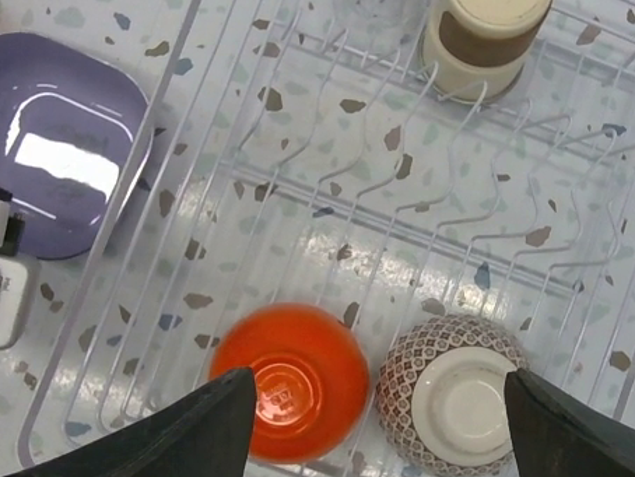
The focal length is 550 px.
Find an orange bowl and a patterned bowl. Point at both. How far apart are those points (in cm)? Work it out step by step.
Orange bowl: at (305, 358), depth: about 33.3 cm
Patterned bowl: at (438, 389), depth: about 33.7 cm
Gap in the image plane: about 8.3 cm
Depth gap = 33.7 - 33.3 = 0.4 cm
Straight-line distance = sqrt(gap in the image plane^2 + depth gap^2) = sqrt(8.3^2 + 0.4^2) = 8.3 cm
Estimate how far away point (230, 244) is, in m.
0.412
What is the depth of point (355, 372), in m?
0.357
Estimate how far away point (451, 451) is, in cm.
33.6
